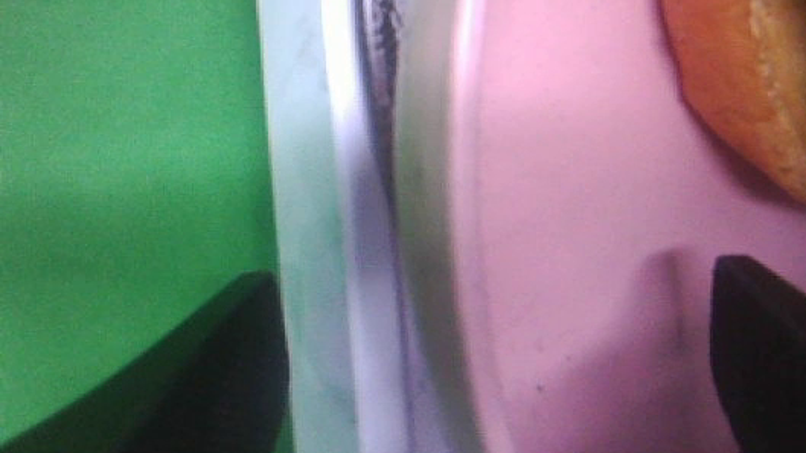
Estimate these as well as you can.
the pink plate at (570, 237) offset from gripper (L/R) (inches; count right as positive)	0.5
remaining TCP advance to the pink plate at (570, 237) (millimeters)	11
